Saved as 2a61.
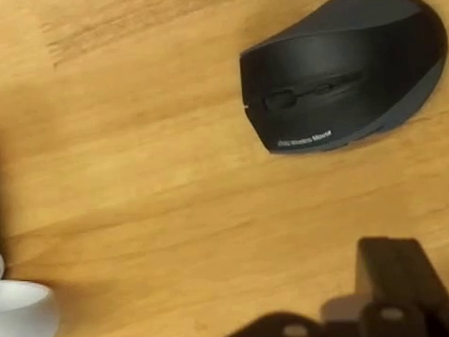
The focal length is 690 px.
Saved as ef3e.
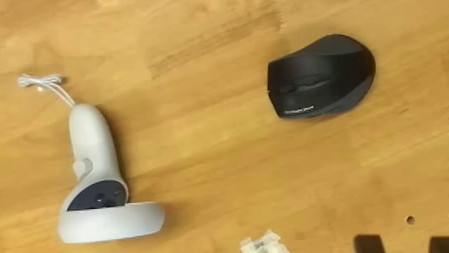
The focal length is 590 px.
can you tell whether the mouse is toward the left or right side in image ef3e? right
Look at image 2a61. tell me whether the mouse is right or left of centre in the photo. right
